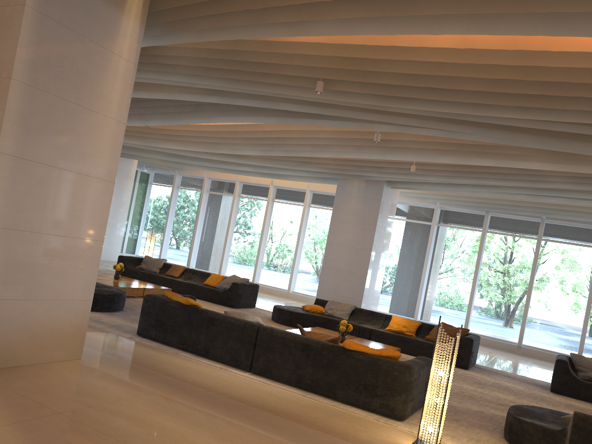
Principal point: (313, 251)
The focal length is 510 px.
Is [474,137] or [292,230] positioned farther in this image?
[292,230]

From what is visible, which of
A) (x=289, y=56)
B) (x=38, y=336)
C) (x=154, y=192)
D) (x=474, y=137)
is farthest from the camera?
(x=154, y=192)

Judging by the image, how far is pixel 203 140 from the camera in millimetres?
12167

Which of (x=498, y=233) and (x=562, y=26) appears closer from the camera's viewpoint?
(x=562, y=26)

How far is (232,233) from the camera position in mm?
17580

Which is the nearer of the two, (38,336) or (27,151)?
(27,151)

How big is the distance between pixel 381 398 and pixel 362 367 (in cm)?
36

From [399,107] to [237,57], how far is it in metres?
2.13

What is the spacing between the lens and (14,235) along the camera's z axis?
4.50 metres

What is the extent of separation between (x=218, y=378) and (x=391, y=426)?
1915 mm

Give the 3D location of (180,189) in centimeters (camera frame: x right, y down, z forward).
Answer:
(-487, -226, 1878)

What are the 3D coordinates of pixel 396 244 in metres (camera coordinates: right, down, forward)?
(2.41, -0.20, 14.99)

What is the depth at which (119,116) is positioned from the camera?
529 cm

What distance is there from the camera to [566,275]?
42.5 feet

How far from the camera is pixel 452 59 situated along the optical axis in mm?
5519

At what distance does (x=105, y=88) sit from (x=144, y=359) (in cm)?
293

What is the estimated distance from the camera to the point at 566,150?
22.5ft

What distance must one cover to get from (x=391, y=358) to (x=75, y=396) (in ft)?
10.1

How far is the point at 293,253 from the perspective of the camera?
1647 cm

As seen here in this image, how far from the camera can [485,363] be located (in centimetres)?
1032

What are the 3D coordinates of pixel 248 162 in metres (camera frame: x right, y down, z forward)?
(-1.67, -2.29, 13.20)

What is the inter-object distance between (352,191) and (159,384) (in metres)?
8.70

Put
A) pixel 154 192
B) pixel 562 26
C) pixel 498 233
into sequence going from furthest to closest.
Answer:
1. pixel 154 192
2. pixel 498 233
3. pixel 562 26
